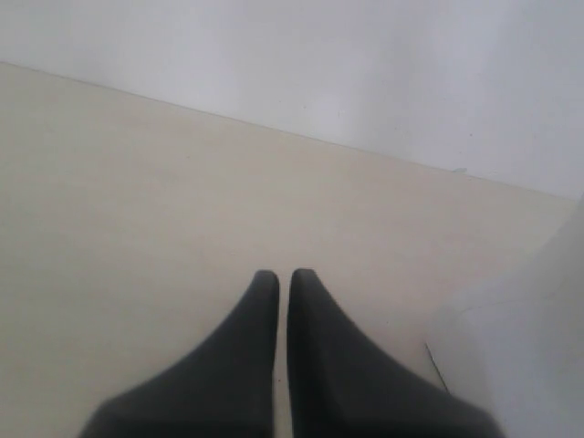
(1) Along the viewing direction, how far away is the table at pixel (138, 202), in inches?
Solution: 17.6 inches.
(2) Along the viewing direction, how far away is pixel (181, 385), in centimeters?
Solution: The camera is 6.3 centimeters from pixel (181, 385).
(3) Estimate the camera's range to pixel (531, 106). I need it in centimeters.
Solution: It's about 67.9 centimeters away.
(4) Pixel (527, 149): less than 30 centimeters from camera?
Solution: No.
